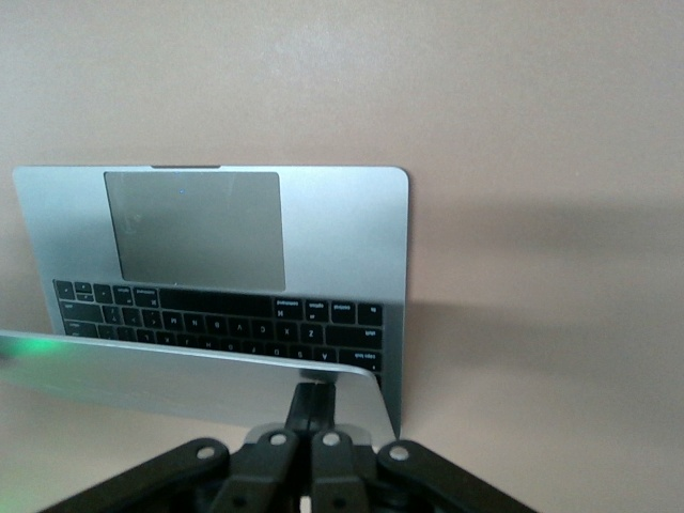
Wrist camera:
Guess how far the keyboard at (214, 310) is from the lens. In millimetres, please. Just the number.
314
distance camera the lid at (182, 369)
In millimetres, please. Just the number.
183
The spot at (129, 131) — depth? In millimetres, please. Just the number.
294
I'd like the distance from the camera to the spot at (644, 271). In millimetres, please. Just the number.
251
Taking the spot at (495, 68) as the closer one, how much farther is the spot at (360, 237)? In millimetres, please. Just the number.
38
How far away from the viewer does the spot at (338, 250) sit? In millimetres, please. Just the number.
279
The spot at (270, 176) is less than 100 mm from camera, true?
no
